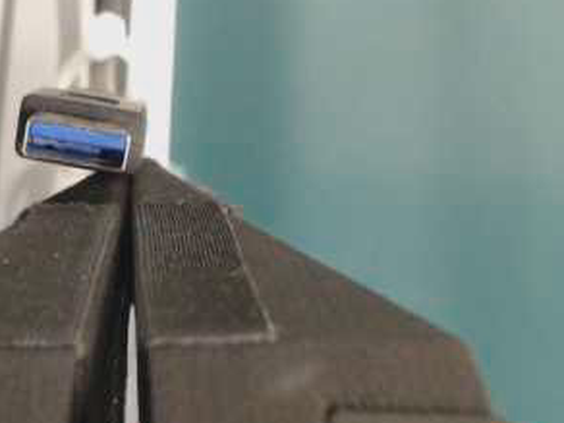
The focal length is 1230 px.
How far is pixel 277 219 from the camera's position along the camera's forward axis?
32.4 cm

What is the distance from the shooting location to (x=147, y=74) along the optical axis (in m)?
0.311

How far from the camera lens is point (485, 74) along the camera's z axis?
35.3 cm

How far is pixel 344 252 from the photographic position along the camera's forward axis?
0.324 metres

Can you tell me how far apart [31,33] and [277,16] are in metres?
0.075

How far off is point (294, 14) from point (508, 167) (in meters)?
0.073

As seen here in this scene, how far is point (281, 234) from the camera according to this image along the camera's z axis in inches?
12.71

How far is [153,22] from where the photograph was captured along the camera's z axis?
0.318m

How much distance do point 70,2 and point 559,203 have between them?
0.467 feet

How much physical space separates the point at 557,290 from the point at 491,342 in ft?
0.080

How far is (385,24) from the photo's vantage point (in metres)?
0.353

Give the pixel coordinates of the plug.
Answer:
(82,128)

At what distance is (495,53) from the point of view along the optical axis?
35.7 cm

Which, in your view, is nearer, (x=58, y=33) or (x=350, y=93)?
(x=58, y=33)

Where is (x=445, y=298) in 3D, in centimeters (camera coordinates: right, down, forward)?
(4.2, 2.2, 32.5)

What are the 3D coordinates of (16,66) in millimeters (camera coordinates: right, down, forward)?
(-66, -36, 302)
